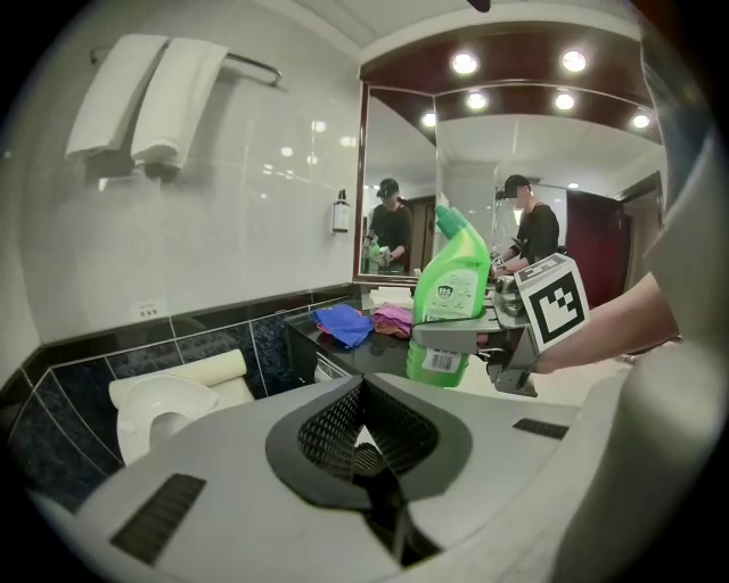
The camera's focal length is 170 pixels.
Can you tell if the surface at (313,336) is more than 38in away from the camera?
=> no
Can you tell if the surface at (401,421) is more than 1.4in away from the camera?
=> yes
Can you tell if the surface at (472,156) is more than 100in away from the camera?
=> no
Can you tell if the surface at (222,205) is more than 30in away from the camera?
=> no
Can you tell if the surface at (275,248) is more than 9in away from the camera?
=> yes
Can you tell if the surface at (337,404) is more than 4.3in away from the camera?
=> no
